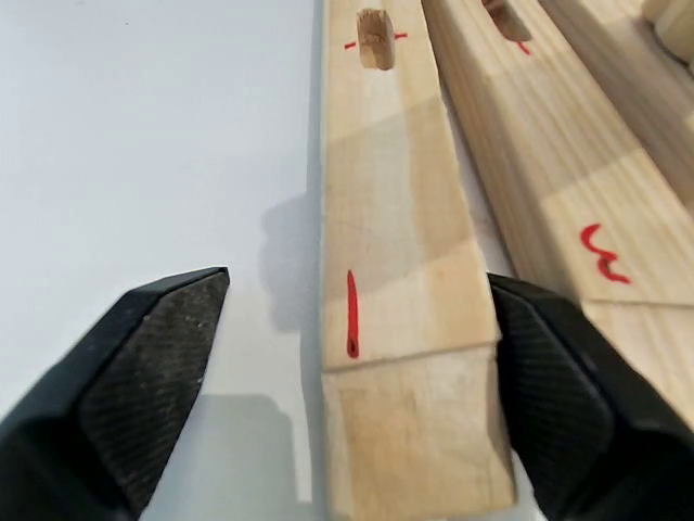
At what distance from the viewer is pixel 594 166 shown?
0.300ft

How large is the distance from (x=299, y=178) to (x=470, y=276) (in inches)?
2.66

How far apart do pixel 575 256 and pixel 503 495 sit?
0.182ft

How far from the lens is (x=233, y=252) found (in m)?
0.102

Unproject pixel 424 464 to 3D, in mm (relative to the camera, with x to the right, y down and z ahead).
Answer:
(15, 37, 63)

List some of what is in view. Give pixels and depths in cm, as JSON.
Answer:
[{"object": "outermost leg", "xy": [395, 218], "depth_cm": 8.5}]

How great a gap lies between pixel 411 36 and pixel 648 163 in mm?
86

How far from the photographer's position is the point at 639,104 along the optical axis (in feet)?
0.340

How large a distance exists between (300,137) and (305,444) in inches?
4.00

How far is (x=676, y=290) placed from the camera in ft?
0.245

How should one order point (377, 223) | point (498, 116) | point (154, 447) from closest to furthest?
point (154, 447)
point (377, 223)
point (498, 116)

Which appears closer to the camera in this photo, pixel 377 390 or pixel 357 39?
pixel 377 390

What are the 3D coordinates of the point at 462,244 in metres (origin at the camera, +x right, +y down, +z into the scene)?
(0.028, -0.006, 0.079)

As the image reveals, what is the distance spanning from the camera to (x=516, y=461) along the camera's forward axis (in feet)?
0.236

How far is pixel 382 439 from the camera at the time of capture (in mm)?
64

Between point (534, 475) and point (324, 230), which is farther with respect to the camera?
point (324, 230)

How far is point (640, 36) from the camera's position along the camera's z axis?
0.113 meters

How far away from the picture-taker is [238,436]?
81 mm
